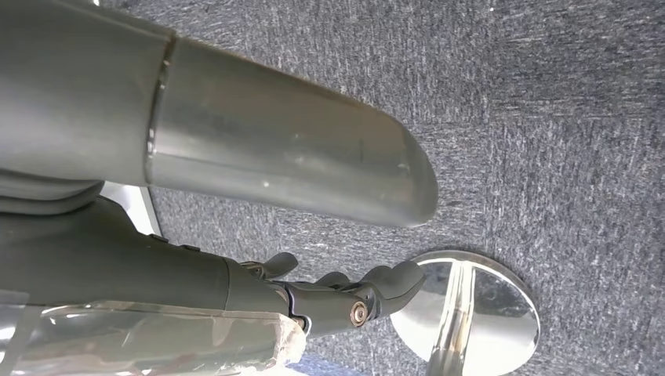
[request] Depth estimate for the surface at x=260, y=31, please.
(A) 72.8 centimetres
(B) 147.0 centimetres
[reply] A
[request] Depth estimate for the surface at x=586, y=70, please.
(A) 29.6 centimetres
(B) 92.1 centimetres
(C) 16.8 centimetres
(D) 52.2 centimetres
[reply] D
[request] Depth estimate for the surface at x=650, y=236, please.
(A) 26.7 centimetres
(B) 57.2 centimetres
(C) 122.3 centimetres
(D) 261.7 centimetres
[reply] B
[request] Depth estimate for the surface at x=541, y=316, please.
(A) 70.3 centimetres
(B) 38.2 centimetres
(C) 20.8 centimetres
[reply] A
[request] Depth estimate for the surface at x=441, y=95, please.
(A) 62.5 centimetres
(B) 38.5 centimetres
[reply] A
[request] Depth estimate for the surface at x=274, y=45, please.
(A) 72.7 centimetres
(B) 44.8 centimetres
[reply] A
